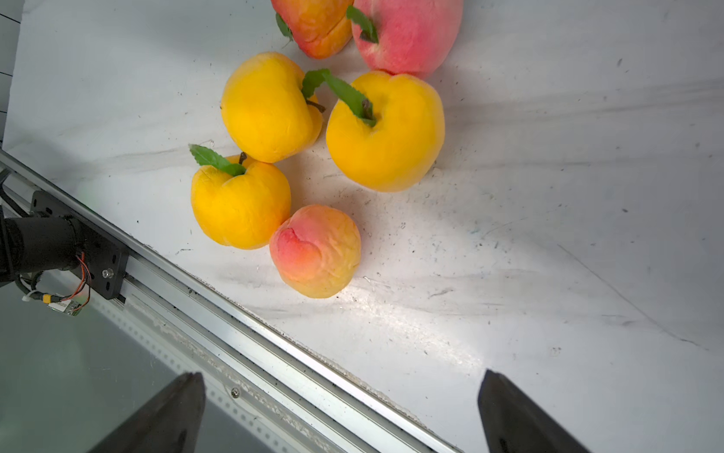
**Which has the lower depth value, pixel x=114, y=313 or pixel x=284, y=236?**
Pixel x=284, y=236

**what is distance of pixel x=552, y=223 to the camera
[cm]**
21.4 centimetres

**How far back from the lens is pixel x=86, y=98? [cm]**
36.4 centimetres

